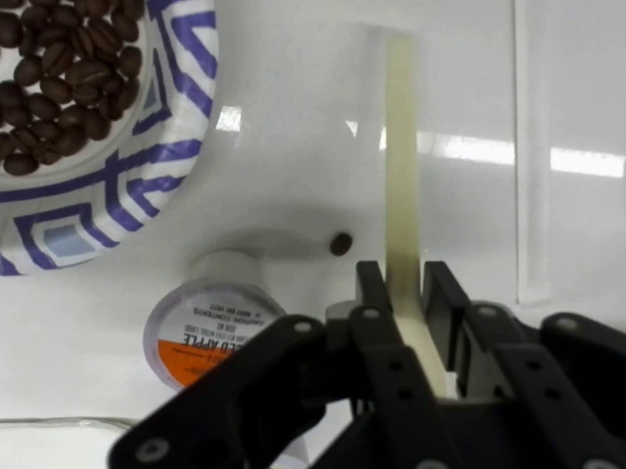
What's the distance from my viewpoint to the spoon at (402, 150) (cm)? The spoon at (402, 150) sits about 17.6 cm away.
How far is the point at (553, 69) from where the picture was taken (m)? Depth: 0.187 m.
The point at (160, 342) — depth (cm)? Close to 16.1 cm.
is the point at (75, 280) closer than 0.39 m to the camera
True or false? true
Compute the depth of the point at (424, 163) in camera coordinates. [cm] 19.6 cm, roughly.
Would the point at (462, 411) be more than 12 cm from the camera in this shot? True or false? false
